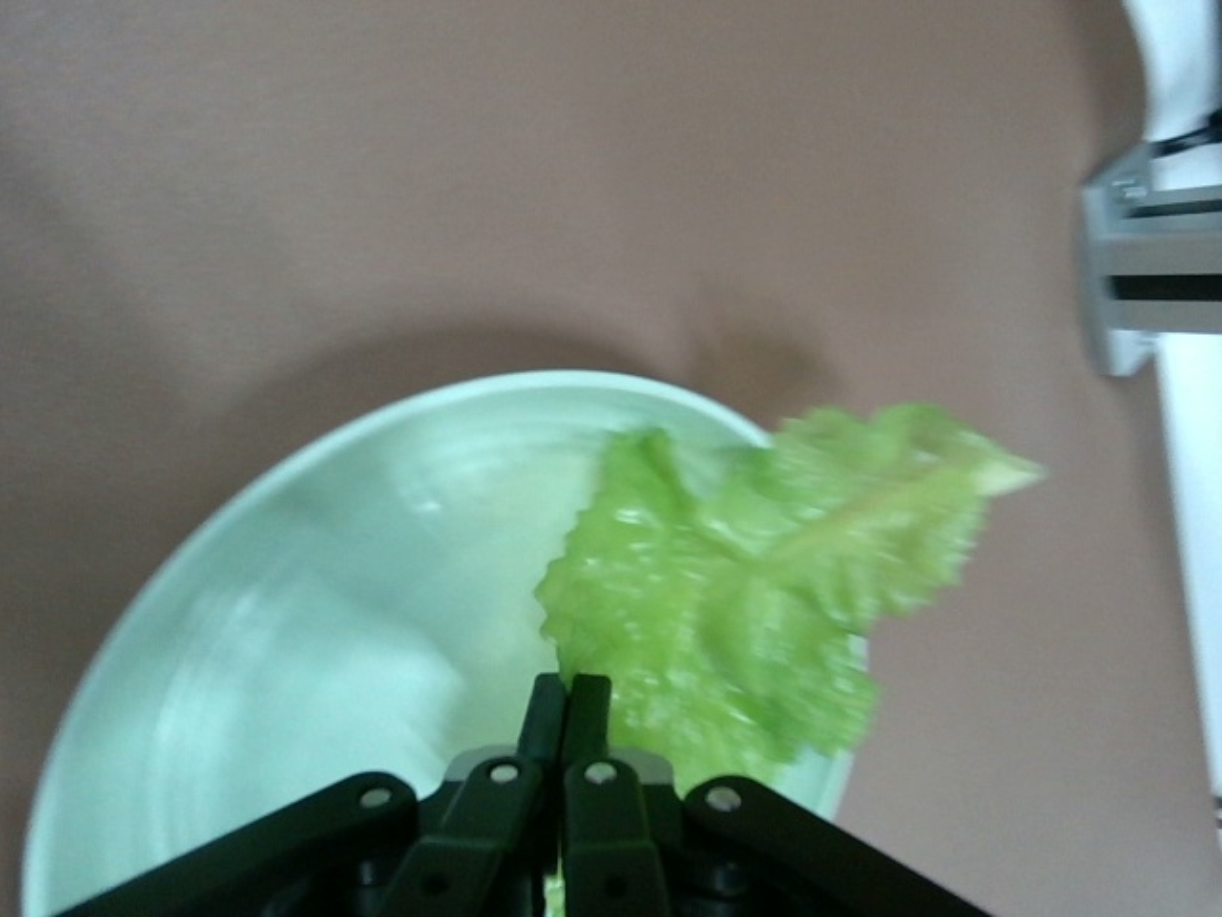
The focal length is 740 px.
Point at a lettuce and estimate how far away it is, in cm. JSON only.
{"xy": [728, 606], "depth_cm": 16.2}
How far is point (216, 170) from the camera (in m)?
0.137
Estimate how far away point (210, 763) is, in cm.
14.4
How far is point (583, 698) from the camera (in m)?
0.148
